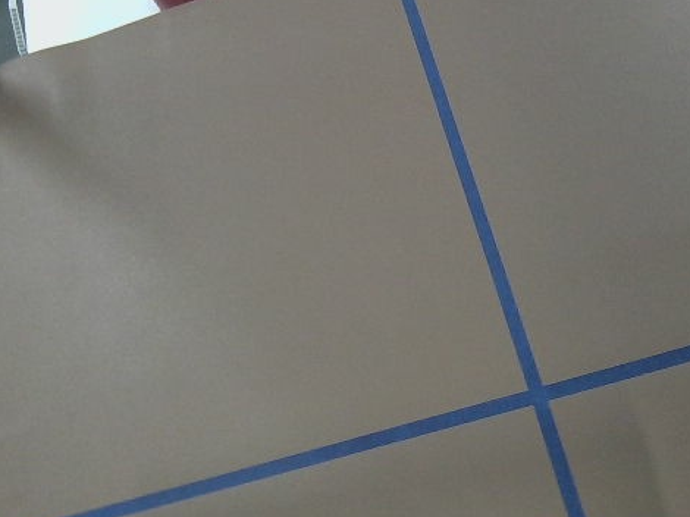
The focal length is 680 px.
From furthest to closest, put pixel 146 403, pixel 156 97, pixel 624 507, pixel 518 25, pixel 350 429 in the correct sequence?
pixel 156 97 → pixel 518 25 → pixel 146 403 → pixel 350 429 → pixel 624 507

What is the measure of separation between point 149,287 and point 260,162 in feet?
0.419

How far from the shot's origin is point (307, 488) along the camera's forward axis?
1.484 ft

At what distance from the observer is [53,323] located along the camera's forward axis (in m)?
0.530

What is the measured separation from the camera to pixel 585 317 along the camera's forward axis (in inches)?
17.67

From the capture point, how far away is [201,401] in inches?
19.14

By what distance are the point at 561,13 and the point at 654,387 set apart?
0.287 m

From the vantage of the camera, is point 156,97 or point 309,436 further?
point 156,97

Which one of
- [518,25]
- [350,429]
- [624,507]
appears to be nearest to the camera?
[624,507]

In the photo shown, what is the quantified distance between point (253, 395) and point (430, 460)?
0.430ft

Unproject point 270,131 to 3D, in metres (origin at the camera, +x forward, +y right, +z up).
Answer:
(0.543, -0.058, 0.100)

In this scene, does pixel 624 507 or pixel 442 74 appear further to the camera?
pixel 442 74

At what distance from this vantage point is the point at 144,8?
0.750 metres

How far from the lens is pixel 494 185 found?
1.610 feet

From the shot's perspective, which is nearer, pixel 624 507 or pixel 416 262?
pixel 624 507

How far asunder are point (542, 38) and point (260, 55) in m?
0.224

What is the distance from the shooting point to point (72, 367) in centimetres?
51.5

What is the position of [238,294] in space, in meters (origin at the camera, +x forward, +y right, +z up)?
(0.506, -0.078, -0.027)

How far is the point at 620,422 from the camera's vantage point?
0.424 meters

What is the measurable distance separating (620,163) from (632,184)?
0.017 m

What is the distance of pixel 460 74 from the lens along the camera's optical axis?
524 mm

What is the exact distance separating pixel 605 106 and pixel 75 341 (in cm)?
42.9

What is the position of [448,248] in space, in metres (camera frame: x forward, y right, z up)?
(0.483, 0.074, 0.007)
